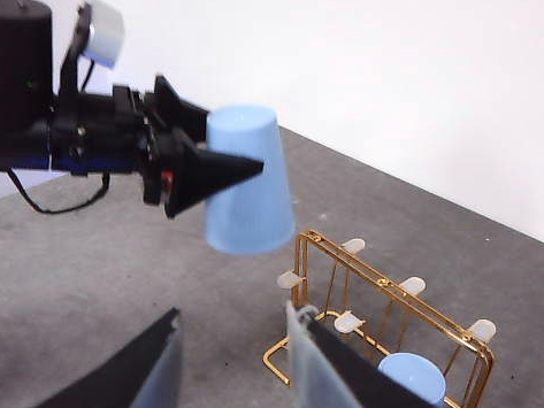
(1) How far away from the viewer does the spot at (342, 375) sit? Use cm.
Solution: 9.5 centimeters.
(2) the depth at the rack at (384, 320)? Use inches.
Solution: 26.5 inches.
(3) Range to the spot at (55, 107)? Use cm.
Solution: 36.3 centimeters.
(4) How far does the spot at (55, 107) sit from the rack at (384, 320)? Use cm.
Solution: 48.3 centimeters.
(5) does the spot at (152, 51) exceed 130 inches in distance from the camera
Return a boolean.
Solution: False
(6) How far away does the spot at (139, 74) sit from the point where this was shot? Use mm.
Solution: 1479 millimeters.
